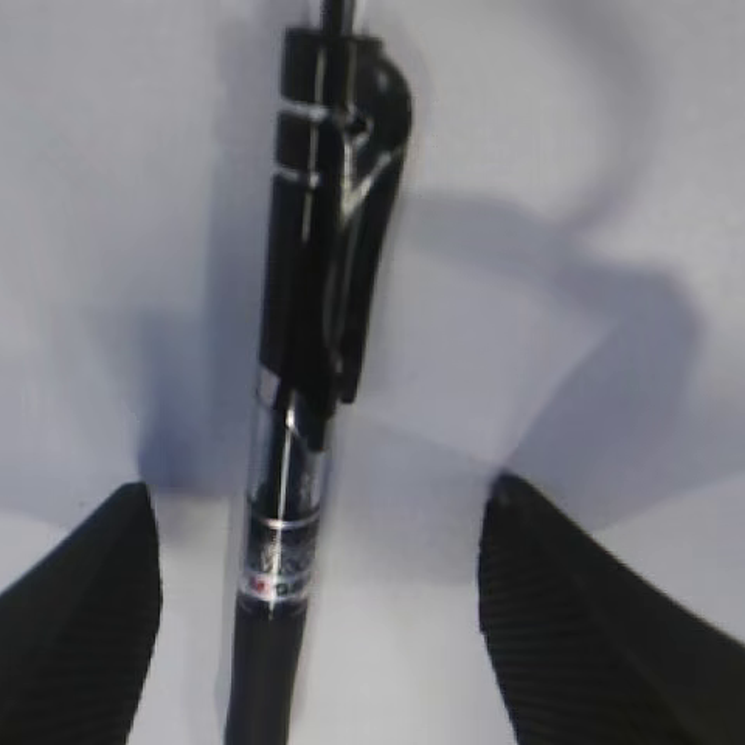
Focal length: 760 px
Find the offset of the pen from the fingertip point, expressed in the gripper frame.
Right: 0.003m; up: 0.061m; back: 0.013m
